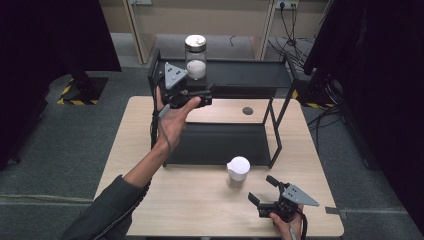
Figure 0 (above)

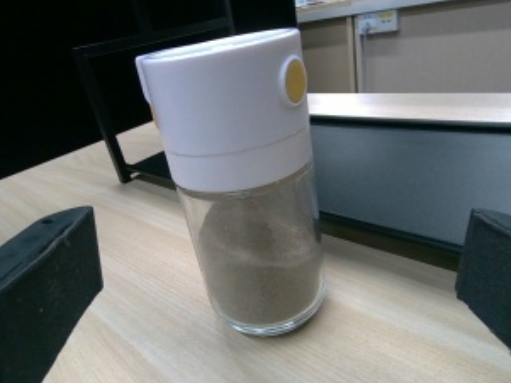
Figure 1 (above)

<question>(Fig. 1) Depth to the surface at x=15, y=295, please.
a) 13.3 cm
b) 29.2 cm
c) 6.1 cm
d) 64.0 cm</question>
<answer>c) 6.1 cm</answer>
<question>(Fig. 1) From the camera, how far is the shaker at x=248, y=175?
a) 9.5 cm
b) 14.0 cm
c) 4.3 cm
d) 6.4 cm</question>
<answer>b) 14.0 cm</answer>
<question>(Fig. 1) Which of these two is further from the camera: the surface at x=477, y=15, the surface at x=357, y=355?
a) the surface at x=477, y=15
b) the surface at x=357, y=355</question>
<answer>a) the surface at x=477, y=15</answer>
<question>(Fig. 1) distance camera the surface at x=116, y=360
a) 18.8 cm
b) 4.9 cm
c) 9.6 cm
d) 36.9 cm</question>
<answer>a) 18.8 cm</answer>
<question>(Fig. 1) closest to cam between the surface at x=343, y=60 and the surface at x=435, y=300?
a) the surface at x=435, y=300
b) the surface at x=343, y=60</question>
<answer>a) the surface at x=435, y=300</answer>
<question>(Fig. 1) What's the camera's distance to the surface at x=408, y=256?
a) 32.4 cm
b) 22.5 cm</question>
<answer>b) 22.5 cm</answer>
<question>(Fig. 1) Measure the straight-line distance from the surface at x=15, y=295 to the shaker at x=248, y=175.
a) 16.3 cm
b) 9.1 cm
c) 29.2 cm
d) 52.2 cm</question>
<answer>b) 9.1 cm</answer>
